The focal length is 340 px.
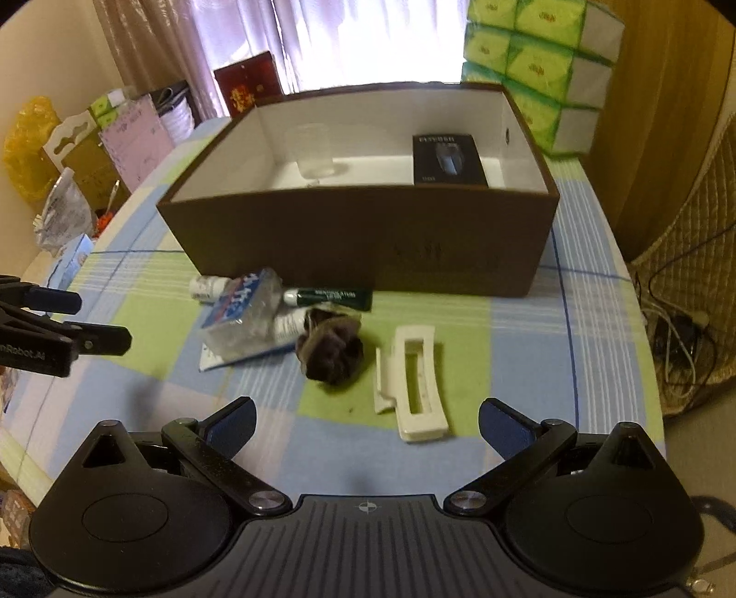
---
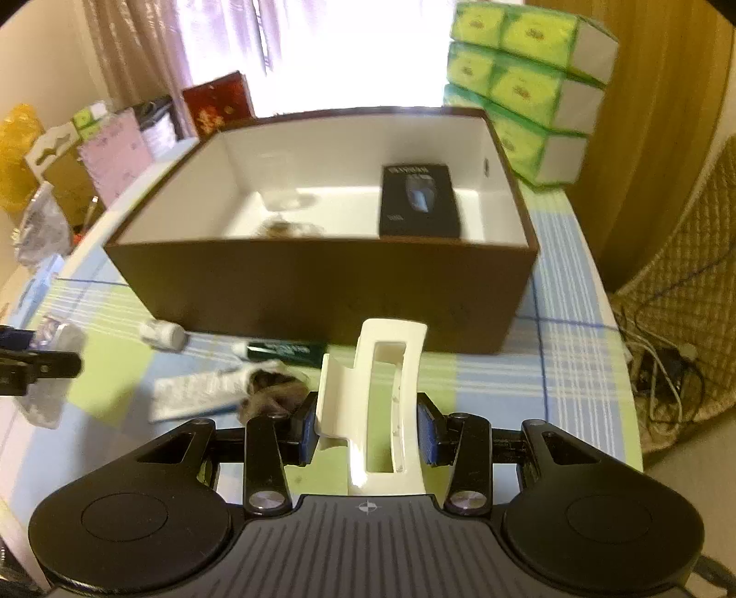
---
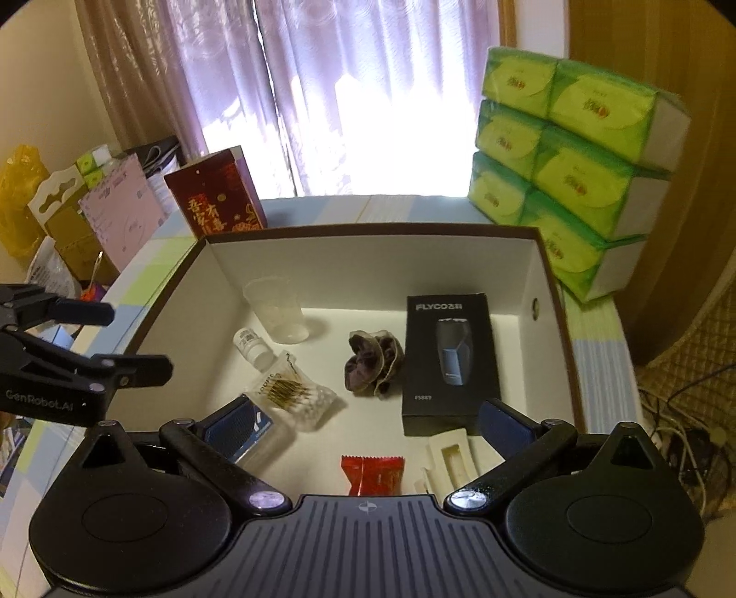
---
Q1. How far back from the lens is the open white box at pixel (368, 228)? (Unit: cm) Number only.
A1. 29.7

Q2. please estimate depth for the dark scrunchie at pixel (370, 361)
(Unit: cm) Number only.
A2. 29.0

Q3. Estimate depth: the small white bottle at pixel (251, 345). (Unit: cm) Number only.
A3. 34.4

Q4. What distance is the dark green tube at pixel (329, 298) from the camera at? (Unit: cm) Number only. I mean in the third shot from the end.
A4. 30.8

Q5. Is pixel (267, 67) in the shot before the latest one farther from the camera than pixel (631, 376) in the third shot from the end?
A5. Yes

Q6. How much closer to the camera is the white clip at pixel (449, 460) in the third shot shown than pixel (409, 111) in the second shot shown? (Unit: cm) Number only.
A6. 9.7

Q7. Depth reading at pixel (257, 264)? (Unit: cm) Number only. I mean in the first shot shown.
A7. 29.9

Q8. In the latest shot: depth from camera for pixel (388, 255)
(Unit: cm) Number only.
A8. 30.8

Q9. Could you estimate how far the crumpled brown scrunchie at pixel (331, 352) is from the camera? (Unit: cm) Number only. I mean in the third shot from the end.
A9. 24.3

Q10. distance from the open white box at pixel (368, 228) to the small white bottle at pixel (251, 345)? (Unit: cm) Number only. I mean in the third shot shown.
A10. 17.2

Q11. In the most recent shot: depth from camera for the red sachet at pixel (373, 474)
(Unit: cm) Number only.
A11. 24.0

